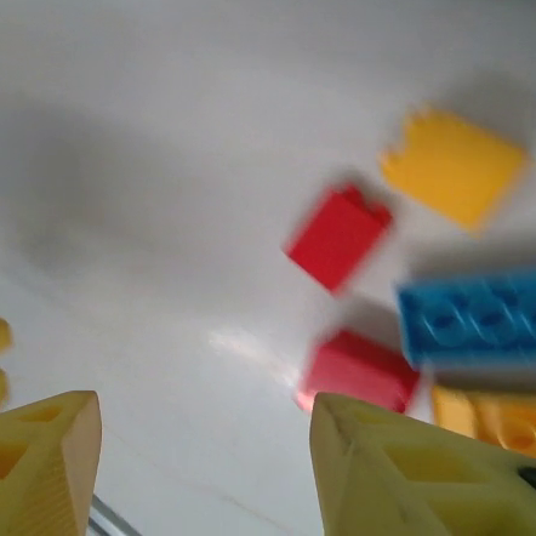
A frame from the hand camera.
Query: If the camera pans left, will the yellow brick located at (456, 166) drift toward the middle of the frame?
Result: no
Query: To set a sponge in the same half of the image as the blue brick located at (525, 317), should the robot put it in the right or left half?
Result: right
